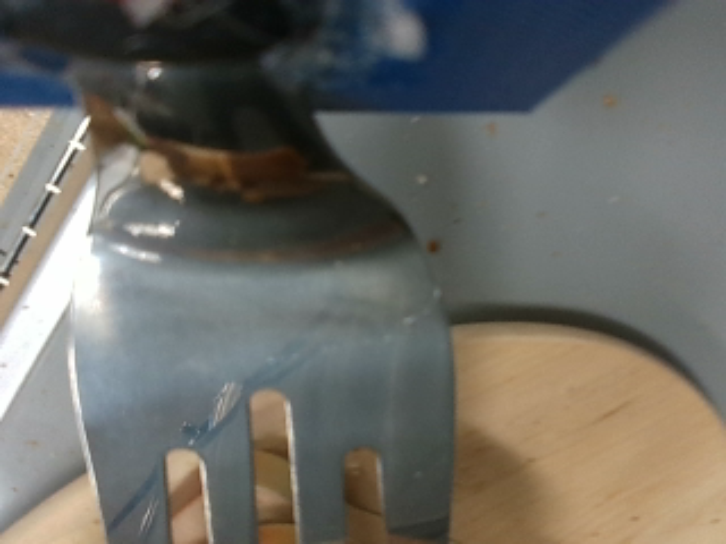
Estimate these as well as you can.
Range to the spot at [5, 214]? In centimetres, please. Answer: 34.8 centimetres
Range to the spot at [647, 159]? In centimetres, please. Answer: 14.8 centimetres
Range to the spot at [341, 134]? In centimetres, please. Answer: 14.0 centimetres
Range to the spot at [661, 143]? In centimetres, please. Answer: 14.7 centimetres
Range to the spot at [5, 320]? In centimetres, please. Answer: 14.2 centimetres
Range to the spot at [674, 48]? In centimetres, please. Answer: 14.2 centimetres
